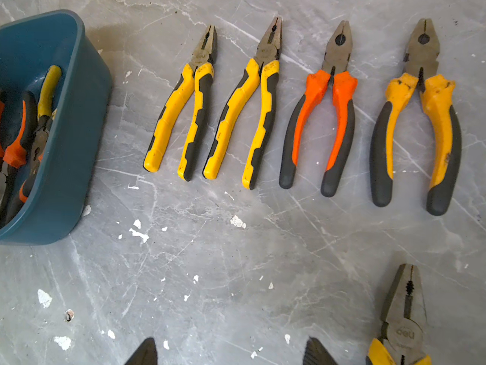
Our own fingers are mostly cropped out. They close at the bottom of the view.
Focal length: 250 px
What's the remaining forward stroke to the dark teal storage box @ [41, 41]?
29.9 centimeters ahead.
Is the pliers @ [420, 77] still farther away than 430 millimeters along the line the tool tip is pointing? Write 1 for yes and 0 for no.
0
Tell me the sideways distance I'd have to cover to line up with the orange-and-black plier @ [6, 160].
Probably 25.3 centimeters to the left.
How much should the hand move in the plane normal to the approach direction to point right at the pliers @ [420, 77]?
The sideways and vertical offset from the gripper's axis to the pliers @ [420, 77] is 16.4 centimeters to the right and 8.4 centimeters up.
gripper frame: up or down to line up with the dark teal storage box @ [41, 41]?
In the tool frame, pointing straight at the dark teal storage box @ [41, 41] requires the gripper to move up.
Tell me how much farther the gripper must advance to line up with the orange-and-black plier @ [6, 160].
21.7 centimeters.
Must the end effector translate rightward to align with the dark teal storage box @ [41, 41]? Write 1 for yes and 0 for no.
0
